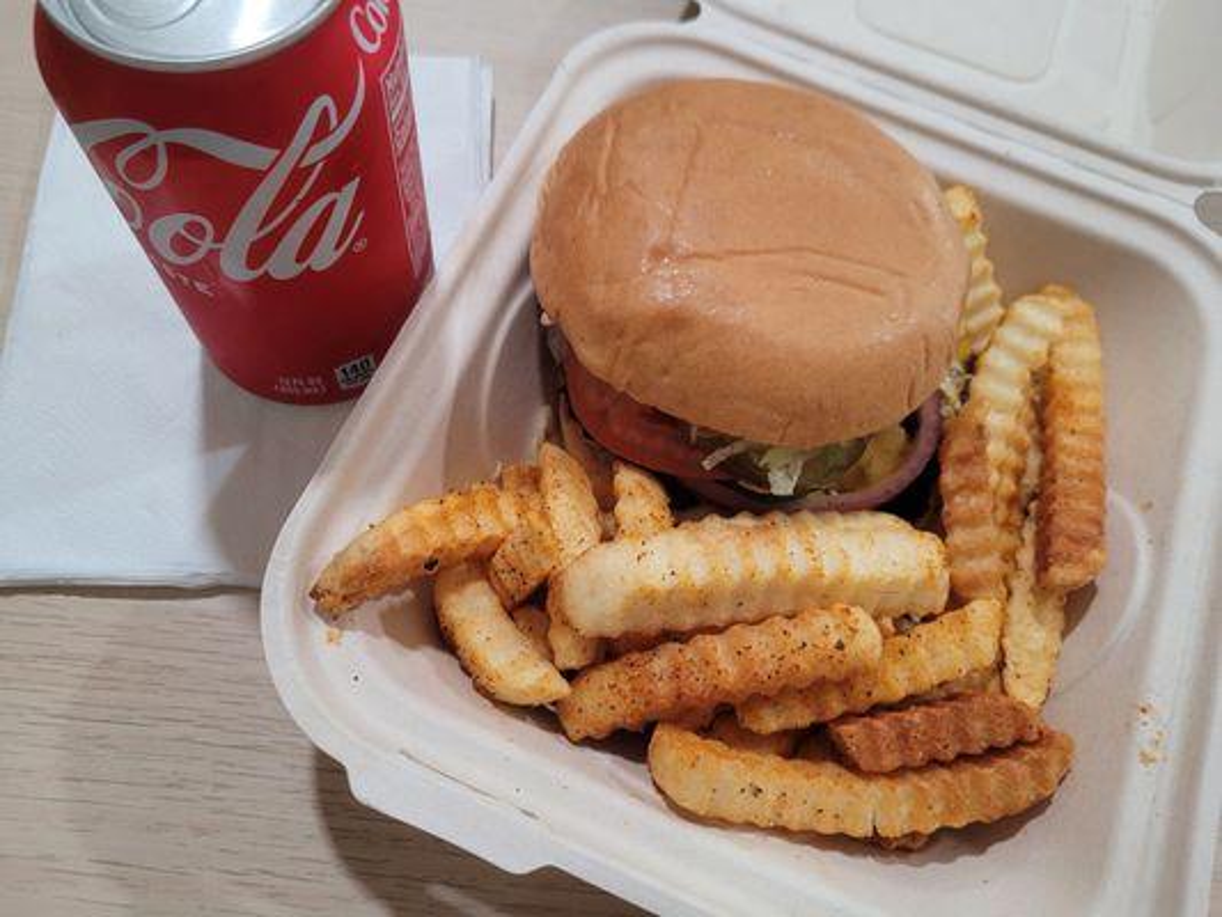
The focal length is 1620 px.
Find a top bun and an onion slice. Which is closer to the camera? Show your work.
Top bun: pixel (750, 260), depth ≈ 36.9 cm
Onion slice: pixel (840, 498), depth ≈ 40.8 cm
Compare the depths: 36.9 < 40.8
Closer to the camera: top bun
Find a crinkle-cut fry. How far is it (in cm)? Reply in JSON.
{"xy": [847, 789], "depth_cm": 35.0}
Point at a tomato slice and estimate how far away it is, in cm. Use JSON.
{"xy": [631, 427], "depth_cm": 39.5}
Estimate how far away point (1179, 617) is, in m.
0.373
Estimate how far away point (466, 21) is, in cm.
50.7
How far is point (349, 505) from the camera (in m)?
0.361
